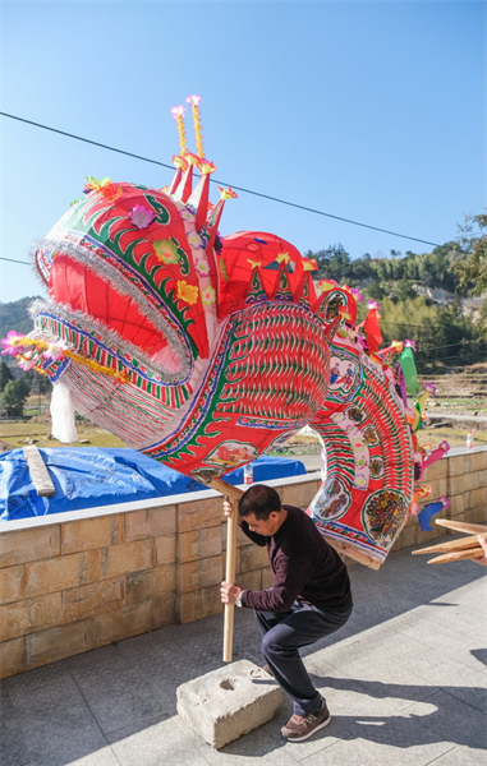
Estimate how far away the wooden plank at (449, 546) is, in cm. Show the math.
Edge pixels: (411, 554), (477, 540)
True span ≈ 26.9 cm
Span in the image = √((477 - 411)² + (554 - 540)²) = 67 px
Focal length ≈ 480 px
Distance = focal length · true span / span in the image = 480 · 26.9 / 67 = 192.7 cm
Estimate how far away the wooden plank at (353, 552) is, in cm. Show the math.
Edge pixels: (325, 540), (380, 566)
True span ≈ 34.6 cm
Span in the image = √((380 - 325)² + (566 - 540)²) = 61 px
Distance = focal length · true span / span in the image = 480 · 34.6 / 61 = 272.3 cm
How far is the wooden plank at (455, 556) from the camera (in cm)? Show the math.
Edge pixels: (427, 561), (484, 557)
True span ≈ 21.5 cm
Span in the image = √((484 - 427)² + (561 - 557)²) = 57 px
Distance = focal length · true span / span in the image = 480 · 21.5 / 57 = 181.1 cm
